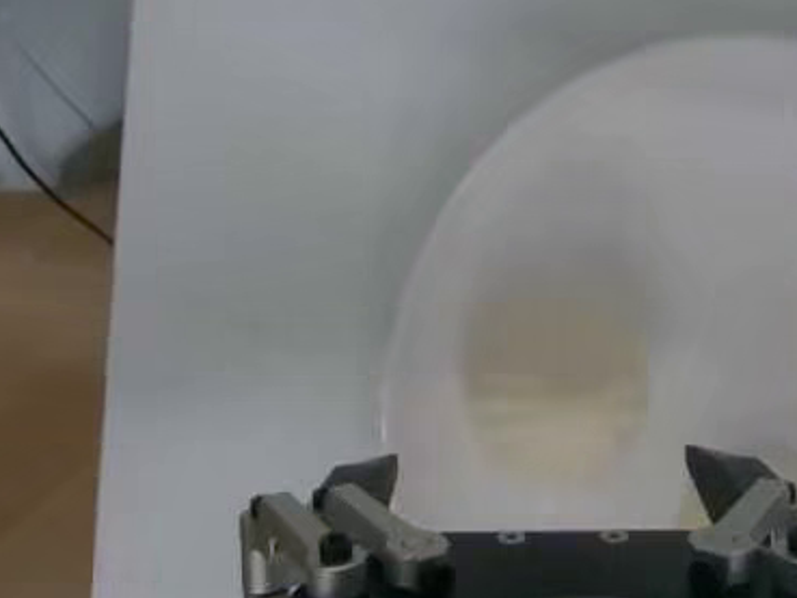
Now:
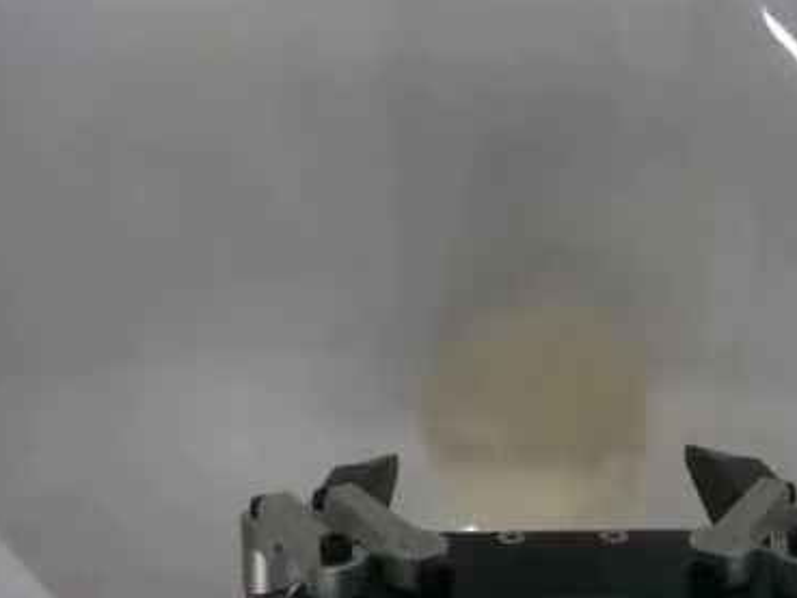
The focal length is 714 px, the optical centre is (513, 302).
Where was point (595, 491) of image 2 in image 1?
out of view
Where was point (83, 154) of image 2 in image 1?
[486, 321]
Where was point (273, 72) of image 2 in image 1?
[615, 273]
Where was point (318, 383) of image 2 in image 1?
[613, 494]
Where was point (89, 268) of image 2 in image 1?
[478, 399]
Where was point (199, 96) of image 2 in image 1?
[565, 286]
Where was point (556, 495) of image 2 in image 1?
hidden
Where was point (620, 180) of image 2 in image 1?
out of view
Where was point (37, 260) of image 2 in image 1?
[447, 390]
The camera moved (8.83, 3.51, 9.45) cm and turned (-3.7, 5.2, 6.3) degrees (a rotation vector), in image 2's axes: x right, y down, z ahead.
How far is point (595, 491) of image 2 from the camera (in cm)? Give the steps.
Same point in image 1: out of view, so can't triangulate
Estimated depth ≈ 26.3 cm
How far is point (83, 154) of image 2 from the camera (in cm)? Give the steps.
Same point in image 1: (486, 321)
Lens distortion: small
Corrected for the turn = (486, 321) rotated by (3.7, -5.2, -6.3) degrees = (421, 281)
Shift in x = 421 - 83 = 338 px
Pixels from centre = 421 - 513 = -92 px
Depth = (focal length · move right - pixels from centre · move ahead) / shift = (714 · 8.83 - (-92) · 9.45) / 338 = (6304.62 - (-869.4)) / 338 = 7174.02 / 338 = 21.2 cm
